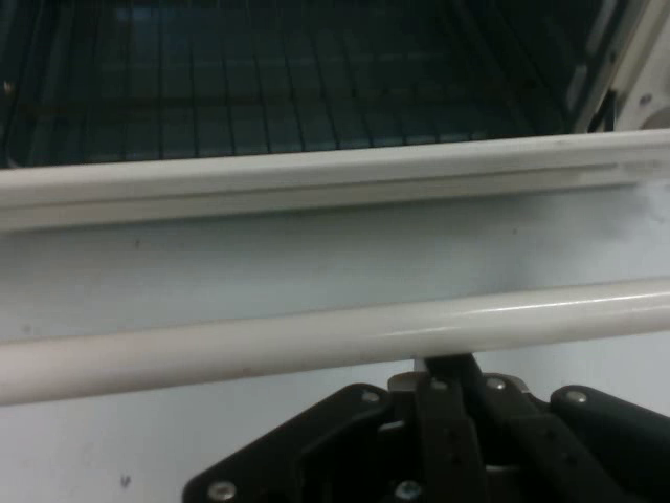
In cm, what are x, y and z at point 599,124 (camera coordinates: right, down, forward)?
(16.5, -8.0, 40.1)

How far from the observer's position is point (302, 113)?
507 mm

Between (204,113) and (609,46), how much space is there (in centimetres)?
29.2

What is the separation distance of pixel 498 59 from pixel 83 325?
0.387 m

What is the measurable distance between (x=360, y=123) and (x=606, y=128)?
18.3 centimetres

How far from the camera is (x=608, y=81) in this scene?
0.380 m

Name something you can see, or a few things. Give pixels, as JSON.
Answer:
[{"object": "handle", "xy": [314, 342]}, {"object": "dark wire rack", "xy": [261, 74]}]

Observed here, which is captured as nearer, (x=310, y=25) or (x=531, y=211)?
(x=531, y=211)

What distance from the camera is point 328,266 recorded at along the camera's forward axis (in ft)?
1.371

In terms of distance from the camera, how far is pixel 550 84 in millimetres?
454

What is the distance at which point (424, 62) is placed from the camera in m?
0.563

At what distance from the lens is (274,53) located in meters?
0.560

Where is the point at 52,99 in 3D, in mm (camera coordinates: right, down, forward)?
(-218, -117, 493)

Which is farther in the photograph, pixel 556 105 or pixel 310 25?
pixel 310 25

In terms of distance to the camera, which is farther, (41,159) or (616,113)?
(41,159)

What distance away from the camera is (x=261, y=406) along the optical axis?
0.353 m

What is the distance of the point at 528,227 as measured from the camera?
1.490ft

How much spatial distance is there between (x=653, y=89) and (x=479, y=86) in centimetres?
18.4
